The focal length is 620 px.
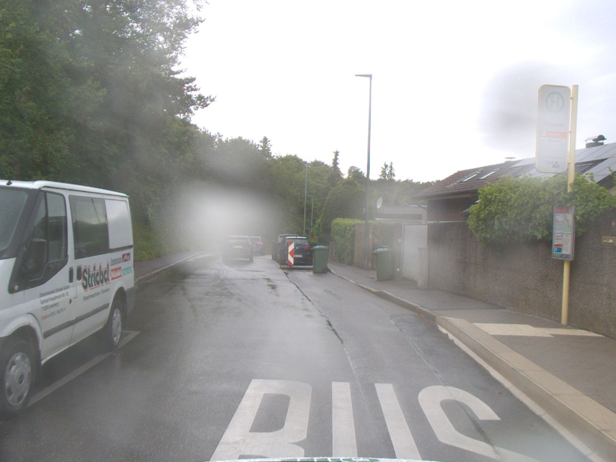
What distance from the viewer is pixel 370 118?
2624cm

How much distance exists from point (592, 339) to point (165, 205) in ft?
118

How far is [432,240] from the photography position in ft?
58.5

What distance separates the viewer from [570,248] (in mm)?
9975

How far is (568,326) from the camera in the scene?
31.6ft

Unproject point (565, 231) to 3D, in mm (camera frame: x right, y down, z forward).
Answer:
(4148, 6, 10093)

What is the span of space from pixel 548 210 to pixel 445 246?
20.3 feet

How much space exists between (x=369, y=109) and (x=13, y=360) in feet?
74.3

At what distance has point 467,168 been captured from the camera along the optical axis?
141ft

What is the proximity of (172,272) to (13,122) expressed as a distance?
13.9 metres

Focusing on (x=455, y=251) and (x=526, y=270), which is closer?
(x=526, y=270)

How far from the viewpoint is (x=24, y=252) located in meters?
5.00

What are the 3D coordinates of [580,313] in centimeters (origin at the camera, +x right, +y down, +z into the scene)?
(434, 125, 1000)

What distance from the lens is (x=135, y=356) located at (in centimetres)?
767

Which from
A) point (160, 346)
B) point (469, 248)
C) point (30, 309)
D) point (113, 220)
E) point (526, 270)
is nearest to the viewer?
point (30, 309)

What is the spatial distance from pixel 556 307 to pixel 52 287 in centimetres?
837

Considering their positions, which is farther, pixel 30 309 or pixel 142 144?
pixel 142 144

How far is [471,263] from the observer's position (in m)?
14.8

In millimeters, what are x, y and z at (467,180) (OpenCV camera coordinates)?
(9800, -2969, 38435)

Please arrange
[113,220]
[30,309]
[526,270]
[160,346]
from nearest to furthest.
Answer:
1. [30,309]
2. [113,220]
3. [160,346]
4. [526,270]

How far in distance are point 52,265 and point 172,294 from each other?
9979mm

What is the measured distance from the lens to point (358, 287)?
18.7 meters

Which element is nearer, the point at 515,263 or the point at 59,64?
the point at 59,64
